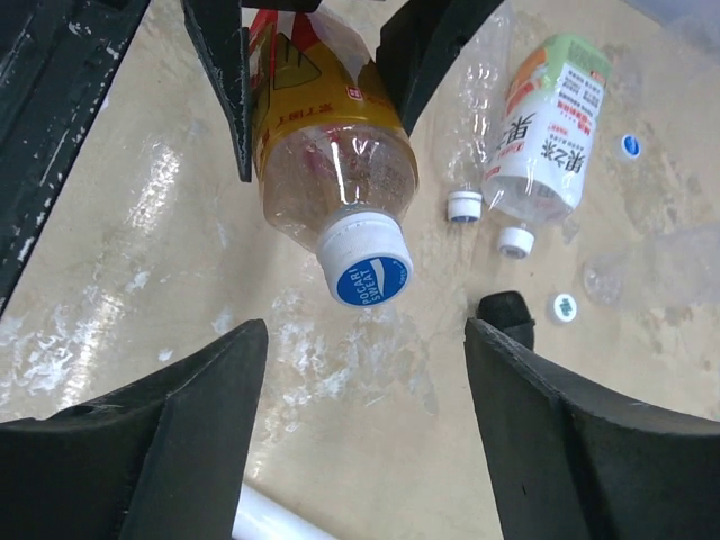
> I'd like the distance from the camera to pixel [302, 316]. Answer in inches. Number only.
14.4
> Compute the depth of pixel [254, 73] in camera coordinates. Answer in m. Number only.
0.198
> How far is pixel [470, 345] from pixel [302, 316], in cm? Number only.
24.1
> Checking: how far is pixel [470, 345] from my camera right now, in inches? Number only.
5.6
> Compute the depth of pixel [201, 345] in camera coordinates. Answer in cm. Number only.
33.6
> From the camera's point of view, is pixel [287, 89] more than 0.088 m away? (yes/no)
Yes.
